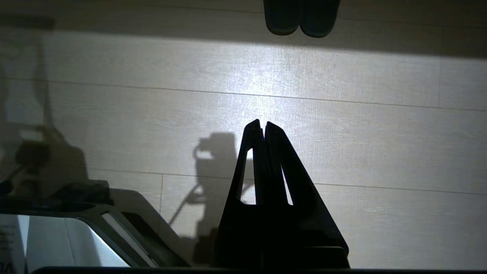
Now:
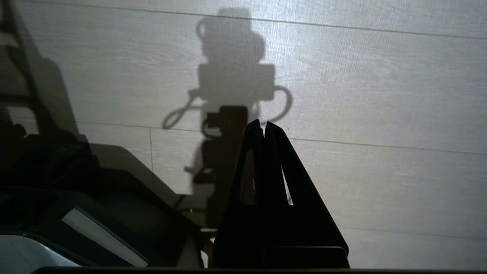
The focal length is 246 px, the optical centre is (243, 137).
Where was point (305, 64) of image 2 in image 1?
[282, 123]
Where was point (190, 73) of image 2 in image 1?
[198, 130]
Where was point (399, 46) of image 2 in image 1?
[346, 110]
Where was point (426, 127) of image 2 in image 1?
[380, 169]
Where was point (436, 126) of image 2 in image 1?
[387, 168]
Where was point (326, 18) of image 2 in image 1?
[293, 93]
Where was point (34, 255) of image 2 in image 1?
[79, 237]
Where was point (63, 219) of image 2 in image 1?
[102, 216]
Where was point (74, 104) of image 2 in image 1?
[104, 155]
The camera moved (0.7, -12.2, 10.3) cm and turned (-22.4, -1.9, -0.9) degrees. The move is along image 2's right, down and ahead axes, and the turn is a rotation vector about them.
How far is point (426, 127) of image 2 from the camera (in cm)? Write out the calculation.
In image 1: (380, 169)
Lens distortion: small
With the camera's turn undone = (380, 169) rotated by (22.4, 1.9, 0.9) degrees = (395, 73)
Disparity in y = 73 - 127 = -54 px
Pixels from centre = 73 - 137 = -64 px
Depth = (focal length * move down - pixels from centre * move ahead) / disparity = (246 * (-12.2) - (-64) * 10.3) / (-54) = (-3001.2 - (-659.2)) / (-54) = -2342 / (-54) = 43.4 cm
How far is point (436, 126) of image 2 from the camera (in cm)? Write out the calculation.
In image 1: (387, 168)
Lens distortion: small
With the camera's turn undone = (387, 168) rotated by (22.4, 1.9, 0.9) degrees = (403, 72)
Disparity in y = 72 - 126 = -54 px
Pixels from centre = 72 - 137 = -65 px
Depth = (focal length * move down - pixels from centre * move ahead) / disparity = (246 * (-12.2) - (-65) * 10.3) / (-54) = (-3001.2 - (-669.5)) / (-54) = -2331.7 / (-54) = 43.2 cm
